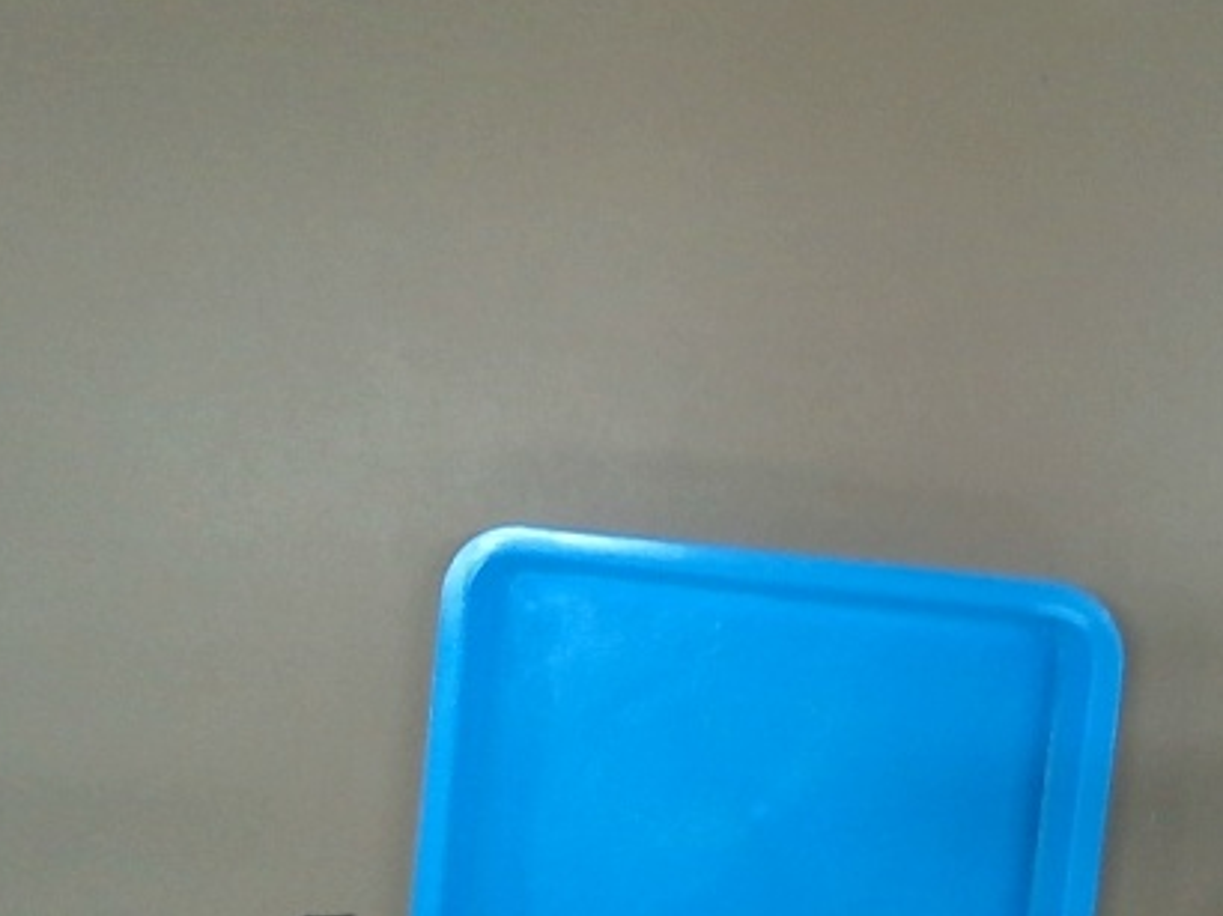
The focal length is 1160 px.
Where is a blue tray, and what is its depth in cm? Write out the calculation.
Location: (759, 813)
Endpoints: (425, 785), (1098, 860)
Span in pixels = sqrt((1098 - 425)**2 + (860 - 785)**2) = 677 px
Actual span ~ 33.2 cm
Depth = focal length * actual span / span in pixels = 1160 * 33.2 / 677 = 56.9 cm
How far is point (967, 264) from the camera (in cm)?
58.5
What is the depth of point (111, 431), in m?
0.607
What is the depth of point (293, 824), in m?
0.605
